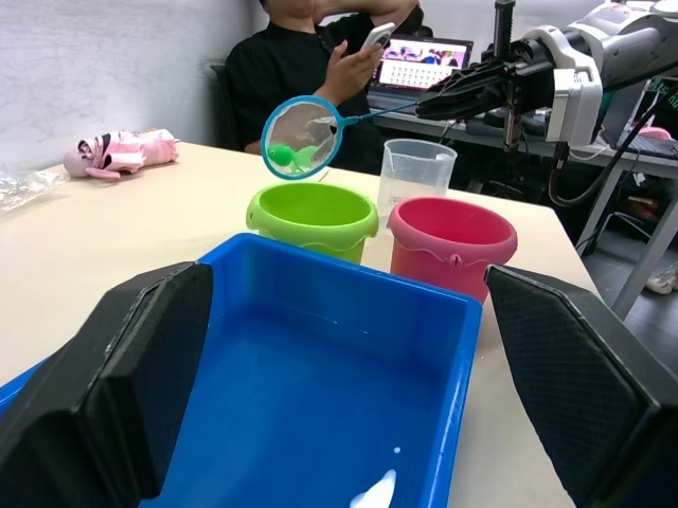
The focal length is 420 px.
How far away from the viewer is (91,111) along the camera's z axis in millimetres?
735

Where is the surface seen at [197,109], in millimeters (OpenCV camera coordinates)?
(-328, -348, 984)

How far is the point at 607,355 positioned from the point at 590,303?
12 mm

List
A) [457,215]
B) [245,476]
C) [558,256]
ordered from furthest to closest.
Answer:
1. [558,256]
2. [457,215]
3. [245,476]

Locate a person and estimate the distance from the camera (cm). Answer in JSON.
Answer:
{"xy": [317, 64], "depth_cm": 107.2}

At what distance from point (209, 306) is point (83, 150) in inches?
26.16

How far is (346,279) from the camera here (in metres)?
0.31

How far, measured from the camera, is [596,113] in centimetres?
28.1

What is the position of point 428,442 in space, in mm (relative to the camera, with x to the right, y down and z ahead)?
(58, 117, 259)

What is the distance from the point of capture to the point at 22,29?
23.69 inches

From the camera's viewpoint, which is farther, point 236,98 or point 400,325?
point 236,98

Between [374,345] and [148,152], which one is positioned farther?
[148,152]

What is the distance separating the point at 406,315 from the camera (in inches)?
11.91

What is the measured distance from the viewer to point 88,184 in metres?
0.62

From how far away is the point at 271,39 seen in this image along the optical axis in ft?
3.42

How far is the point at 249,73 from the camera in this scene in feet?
3.27

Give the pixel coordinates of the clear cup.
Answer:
(416,177)

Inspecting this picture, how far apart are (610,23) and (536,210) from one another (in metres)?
0.39

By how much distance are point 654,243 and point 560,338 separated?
153.8cm
